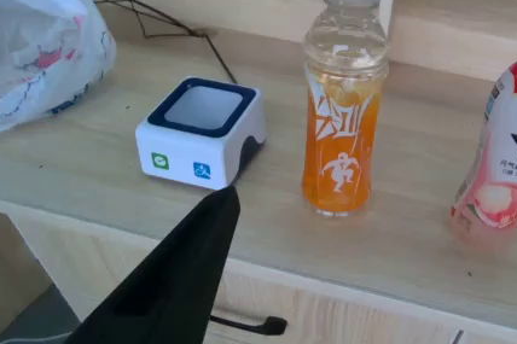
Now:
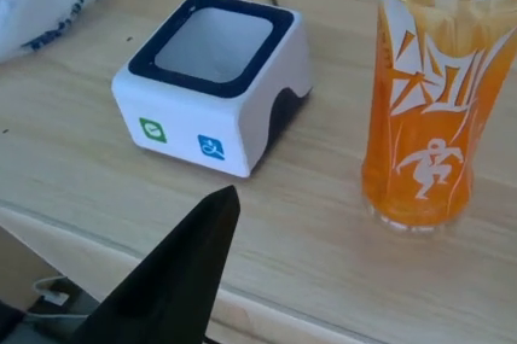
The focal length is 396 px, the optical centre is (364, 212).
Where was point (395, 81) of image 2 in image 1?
[317, 120]
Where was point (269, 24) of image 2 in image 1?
[240, 96]
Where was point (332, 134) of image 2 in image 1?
[281, 166]
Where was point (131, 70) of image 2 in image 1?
[150, 122]
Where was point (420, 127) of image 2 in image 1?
[333, 146]
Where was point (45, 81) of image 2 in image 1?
[65, 134]
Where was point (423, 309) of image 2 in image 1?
[343, 261]
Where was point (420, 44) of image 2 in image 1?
[328, 101]
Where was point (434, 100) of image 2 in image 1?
[338, 130]
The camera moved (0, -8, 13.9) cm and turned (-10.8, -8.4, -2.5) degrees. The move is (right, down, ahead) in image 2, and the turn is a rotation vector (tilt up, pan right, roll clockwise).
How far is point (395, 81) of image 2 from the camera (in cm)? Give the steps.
In image 1: (317, 120)
Lens distortion: small
Corrected for the turn = (317, 120) rotated by (10.8, 8.4, 2.5) degrees = (380, 37)
Shift in y = 37 - 81 = -44 px
Pixels from centre = 37 - 212 = -175 px
Depth = (focal length · move down - pixels from centre · move ahead) / shift = (396 · (-8) - (-175) · 13.9) / (-44) = (-3168 - (-2432.5)) / (-44) = -735.5 / (-44) = 16.7 cm
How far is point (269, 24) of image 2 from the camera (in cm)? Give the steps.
In image 1: (240, 96)
Lens distortion: small
Corrected for the turn = (240, 96) rotated by (10.8, 8.4, 2.5) degrees = (301, 10)
Shift in x = 301 - 269 = 32 px
Pixels from centre = 301 - 364 = -63 px
Depth = (focal length · move right - pixels from centre · move ahead) / shift = (396 · 0 - (-63) · 13.9) / 32 = (0 - (-875.7)) / 32 = 875.7 / 32 = 27.4 cm
